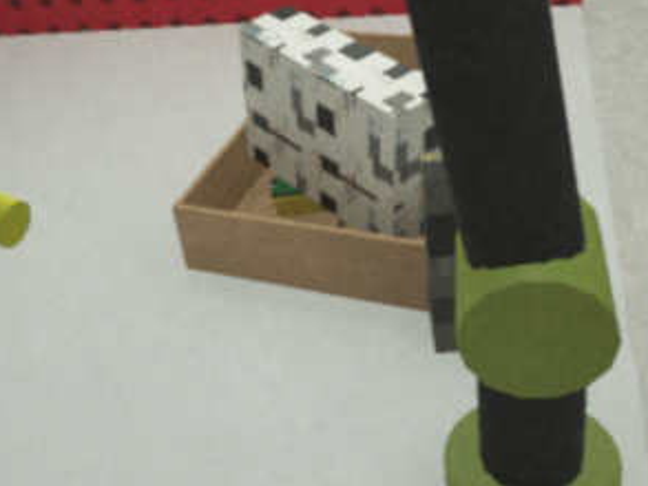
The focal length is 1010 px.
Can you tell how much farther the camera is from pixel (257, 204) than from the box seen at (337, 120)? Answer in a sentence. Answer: Pixel (257, 204) is 18.5cm farther back.
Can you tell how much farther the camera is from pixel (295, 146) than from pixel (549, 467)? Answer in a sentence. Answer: Pixel (295, 146) is 27.5cm farther back.
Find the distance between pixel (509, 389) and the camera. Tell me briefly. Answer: About 62.2cm from the camera.
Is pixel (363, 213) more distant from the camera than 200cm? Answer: no
